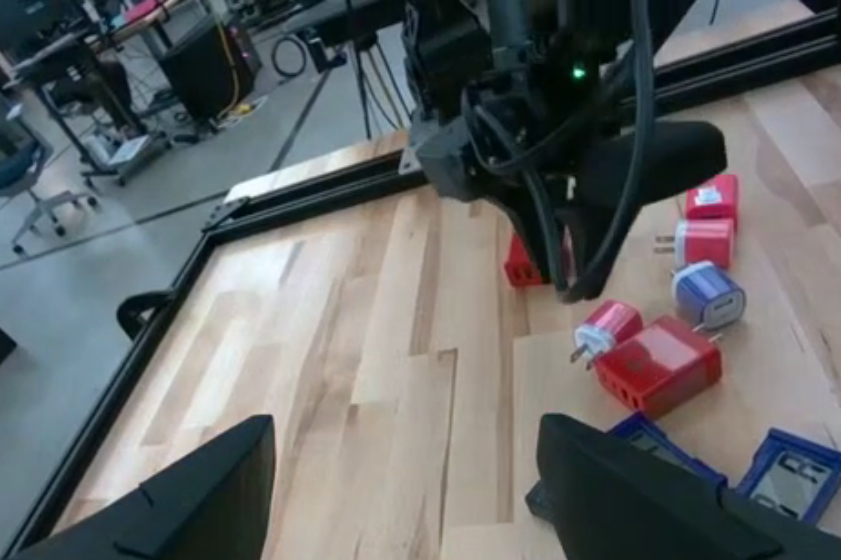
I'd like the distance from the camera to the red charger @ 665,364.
34.8 cm
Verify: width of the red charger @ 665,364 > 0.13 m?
no
